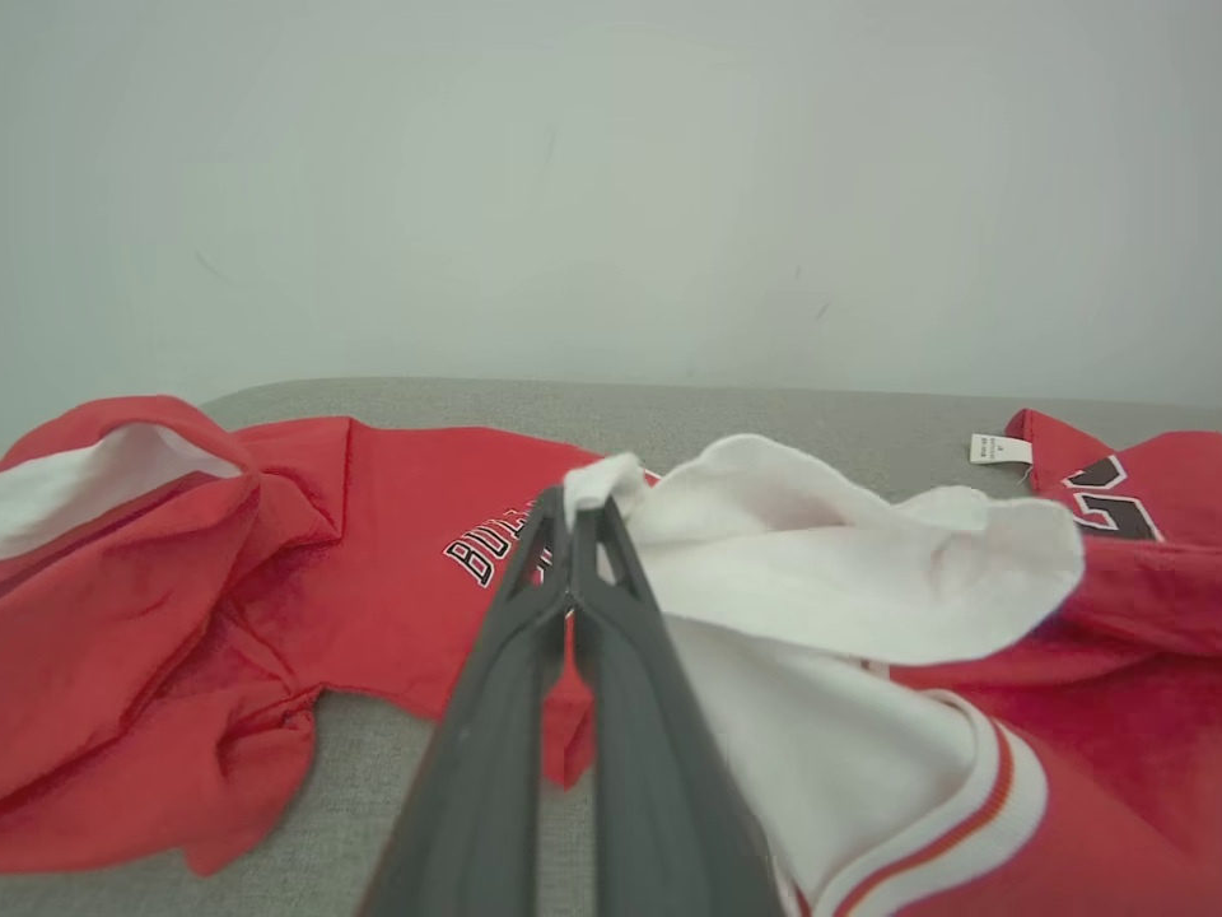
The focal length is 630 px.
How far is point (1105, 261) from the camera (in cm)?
54.4
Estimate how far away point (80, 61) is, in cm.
46.2
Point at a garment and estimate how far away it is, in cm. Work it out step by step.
Position in the image: (171, 575)
Endpoints: (190, 864), (233, 433)
Span in the image = √((233 − 190)² + (864 − 433)²) = 433 px
Real span ≈ 12.7 cm
Depth = focal length × real span / span in the image = 630 × 12.7 / 433 = 18.5 cm
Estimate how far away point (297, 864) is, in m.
0.18
